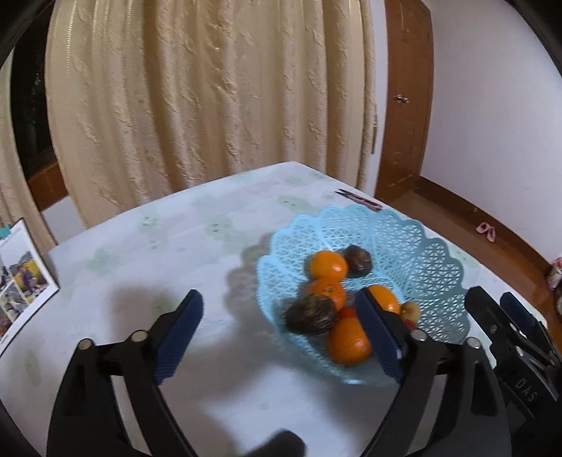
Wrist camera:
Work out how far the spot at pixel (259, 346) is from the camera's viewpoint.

Roughly 18.0 centimeters.

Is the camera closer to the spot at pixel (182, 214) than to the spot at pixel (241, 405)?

No.

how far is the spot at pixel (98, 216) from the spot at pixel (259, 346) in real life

Roughly 61.5 centimeters.

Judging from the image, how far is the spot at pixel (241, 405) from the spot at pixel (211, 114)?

Roughly 65.9 centimeters.

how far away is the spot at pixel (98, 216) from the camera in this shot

Roughly 47.5 centimeters.

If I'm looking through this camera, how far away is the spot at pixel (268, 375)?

Roughly 15.7 centimeters.

